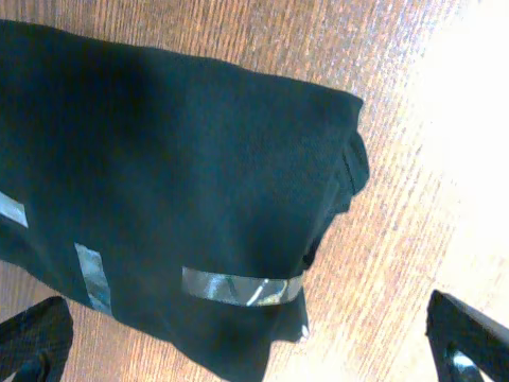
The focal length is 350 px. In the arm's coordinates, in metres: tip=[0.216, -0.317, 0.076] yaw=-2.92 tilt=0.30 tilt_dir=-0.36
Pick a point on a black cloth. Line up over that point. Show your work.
Black cloth: at (178, 160)
Where the gripper would land: (258, 260)
Offset right in the image: about -0.031 m
Offset up in the image: about 0.035 m
Image right, in the arm's axes = (cos(yaw), sin(yaw)) = (cos(-2.92), sin(-2.92)) = (-0.976, -0.220)
Image up, in the arm's axes = (-sin(yaw), cos(yaw)) = (0.220, -0.976)
Move = offset right * image right + offset up * image up = -0.031 * (-0.976, -0.220) + 0.035 * (0.220, -0.976) = (0.038, -0.027) m
Goal = tip + move = (0.216, -0.317) + (0.038, -0.027) = (0.254, -0.344) m
Distance to move = sqrt(0.038^2 + (-0.027)^2) = 0.047 m
Lined up before moving (within 0.02 m)? 0.047 >= 0.02, so no
